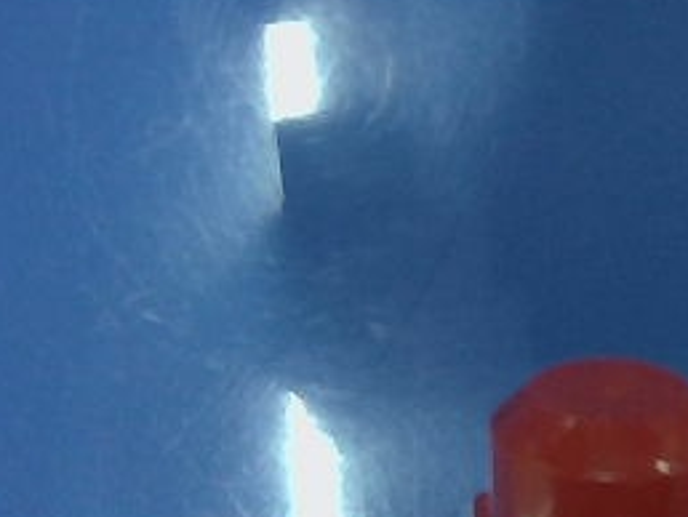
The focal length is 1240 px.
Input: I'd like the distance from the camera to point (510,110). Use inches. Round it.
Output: Around 7 in
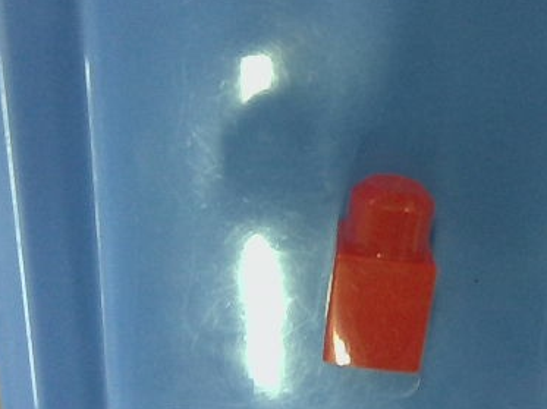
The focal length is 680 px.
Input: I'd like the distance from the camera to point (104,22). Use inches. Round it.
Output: Around 8 in
